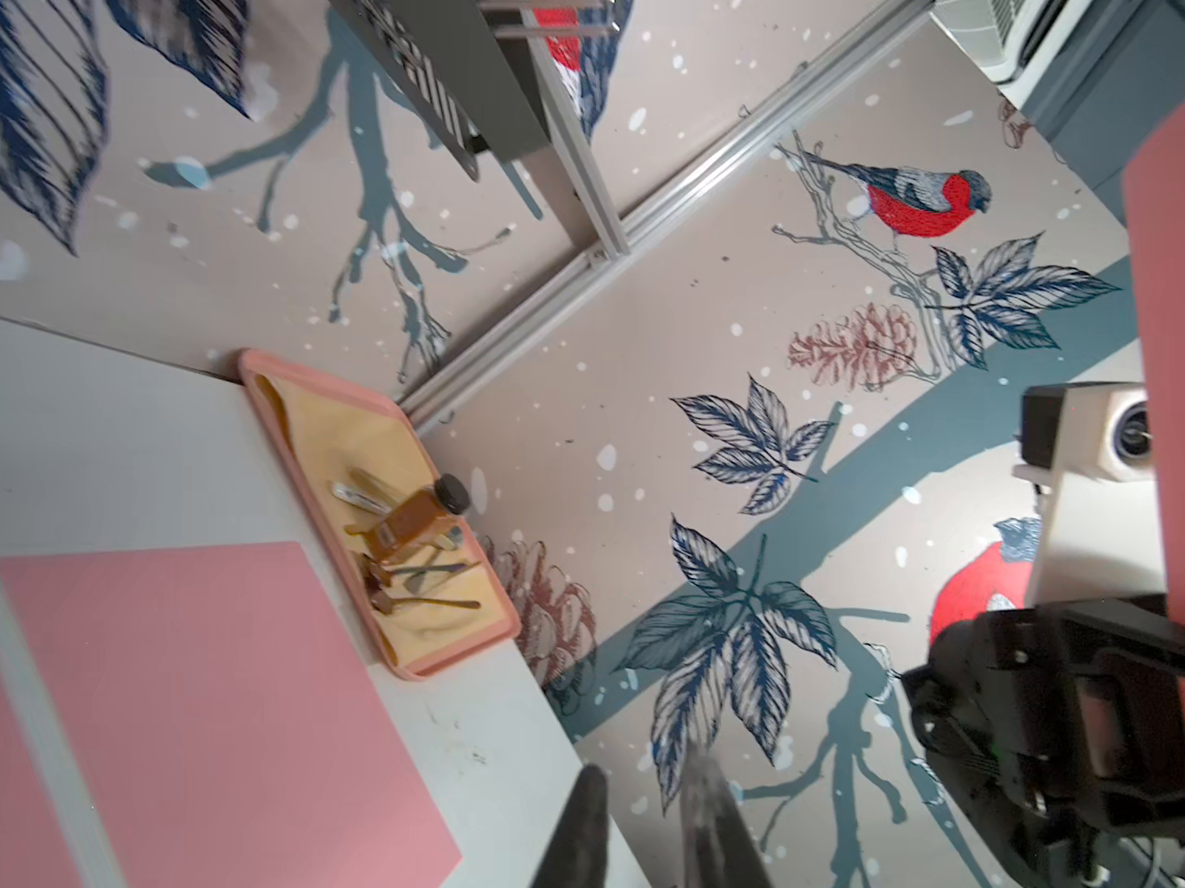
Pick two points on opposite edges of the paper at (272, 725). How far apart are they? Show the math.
Physical size ≈ 19.3 cm
Opposite edges: (94, 800), (371, 684)
Size in the image = √((371 - 94)² + (800 - 684)²) = 300 px
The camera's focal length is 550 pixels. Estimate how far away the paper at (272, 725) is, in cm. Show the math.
Depth = focal length · physical size / size in the image = 550 · 19.3 / 300 = 35.4 cm
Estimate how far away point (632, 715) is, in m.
0.762
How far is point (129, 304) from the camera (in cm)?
46.7
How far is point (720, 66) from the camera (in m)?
0.661
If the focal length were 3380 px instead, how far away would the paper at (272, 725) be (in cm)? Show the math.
Depth = focal length · physical size / size in the image = 3380 · 19.3 / 300 = 217.4 cm
